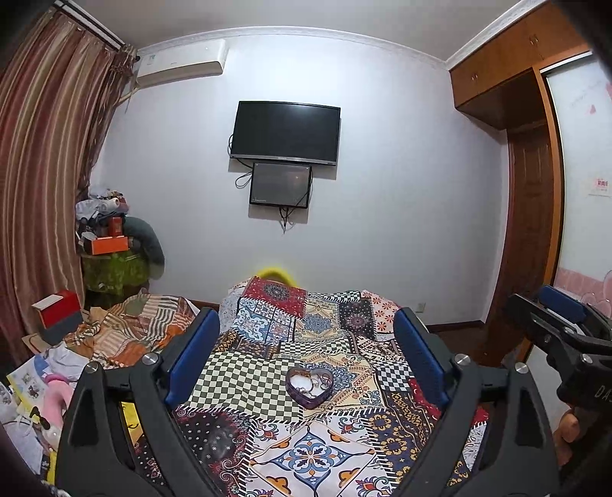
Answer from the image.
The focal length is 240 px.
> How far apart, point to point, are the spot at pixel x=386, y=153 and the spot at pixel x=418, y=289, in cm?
Best guess: 112.3 cm.
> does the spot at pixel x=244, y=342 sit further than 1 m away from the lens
no
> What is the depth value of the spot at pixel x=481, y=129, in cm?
The spot at pixel x=481, y=129 sits about 158.2 cm away.
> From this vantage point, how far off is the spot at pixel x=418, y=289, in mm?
Roughly 1787 mm from the viewpoint.
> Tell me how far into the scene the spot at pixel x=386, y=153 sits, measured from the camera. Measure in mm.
About 1591 mm from the camera.
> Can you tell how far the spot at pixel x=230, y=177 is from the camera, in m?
Somewhere near 1.574 m.
